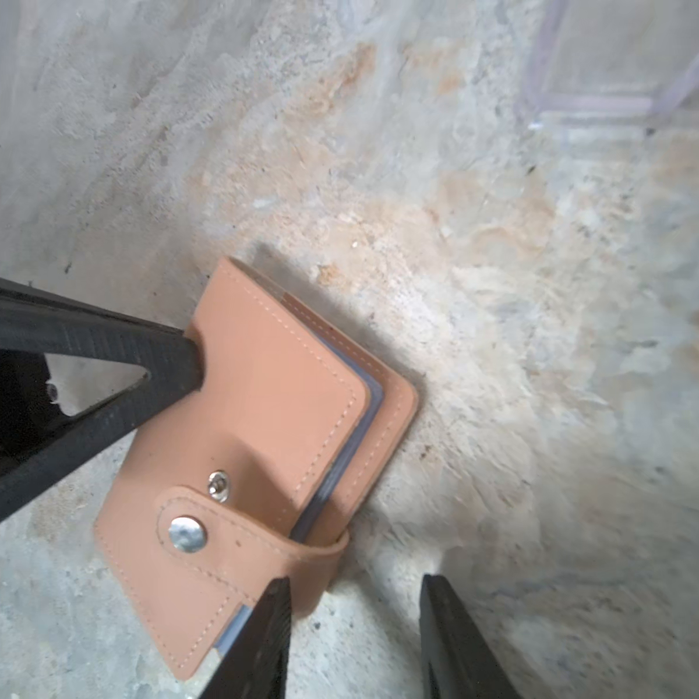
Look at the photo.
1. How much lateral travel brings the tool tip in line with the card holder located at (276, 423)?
2.0 centimeters to the left to line up with the card holder located at (276, 423).
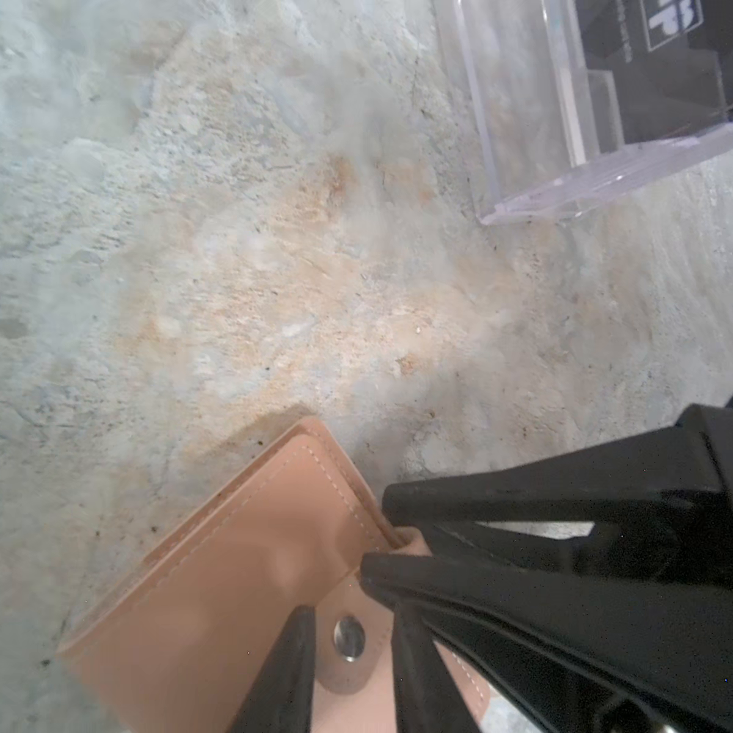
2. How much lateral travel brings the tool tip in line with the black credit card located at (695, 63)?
11.1 centimeters to the right to line up with the black credit card located at (695, 63).
